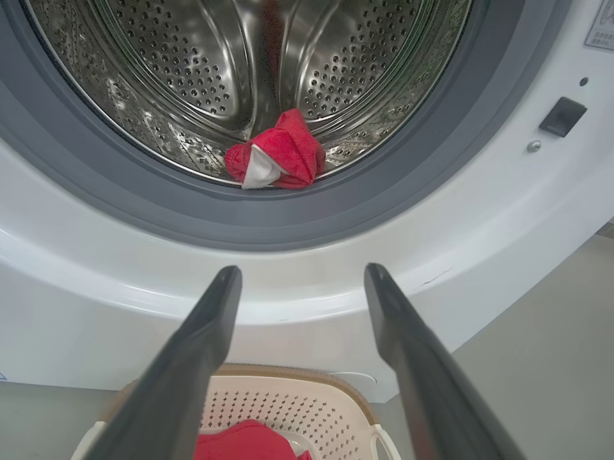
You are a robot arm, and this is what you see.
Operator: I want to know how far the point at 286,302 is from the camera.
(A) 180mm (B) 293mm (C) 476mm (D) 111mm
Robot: (B)
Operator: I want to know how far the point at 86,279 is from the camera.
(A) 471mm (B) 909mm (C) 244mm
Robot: (C)
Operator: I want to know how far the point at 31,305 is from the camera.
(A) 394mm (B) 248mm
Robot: (B)
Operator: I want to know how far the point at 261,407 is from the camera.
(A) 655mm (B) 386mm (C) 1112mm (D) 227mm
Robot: (B)
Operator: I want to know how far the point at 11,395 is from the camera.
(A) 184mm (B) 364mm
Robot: (B)
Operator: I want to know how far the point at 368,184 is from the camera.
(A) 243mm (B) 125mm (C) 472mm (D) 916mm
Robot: (A)
